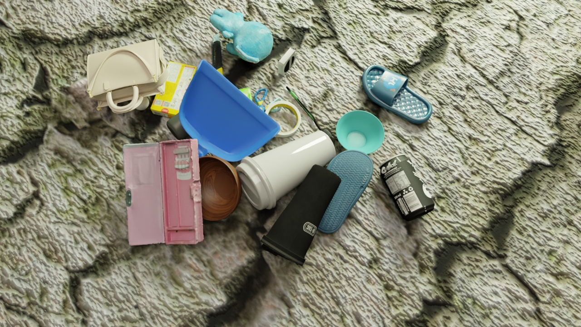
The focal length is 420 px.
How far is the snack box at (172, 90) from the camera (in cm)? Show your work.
Edges: (183, 63), (162, 115)
Actual size across the view ≈ 14.5 cm
Size in the image = √((183 - 162)² + (115 - 63)²) = 56 px
Distance from the camera = focal length · actual size / size in the image = 420 · 14.5 / 56 = 108.8 cm
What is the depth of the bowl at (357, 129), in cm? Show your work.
Edges: (335, 132), (384, 132)
Actual size across the view ≈ 12.3 cm
Size in the image = 384 - 335 = 49 px
Distance from the camera = focal length · actual size / size in the image = 420 · 12.3 / 49 = 105.4 cm
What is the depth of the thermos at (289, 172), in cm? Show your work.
Edges: (241, 188), (335, 154)
Actual size across the view ≈ 23.4 cm
Size in the image = √((335 - 241)² + (188 - 154)²) = 100 px
Distance from the camera = focal length · actual size / size in the image = 420 · 23.4 / 100 = 98.3 cm
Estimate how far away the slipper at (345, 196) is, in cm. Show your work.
Edges: (366, 154), (317, 229)
Actual size across the view ≈ 21.2 cm
Size in the image = √((366 - 317)² + (229 - 154)²) = 90 px
Distance from the camera = focal length · actual size / size in the image = 420 · 21.2 / 90 = 98.9 cm
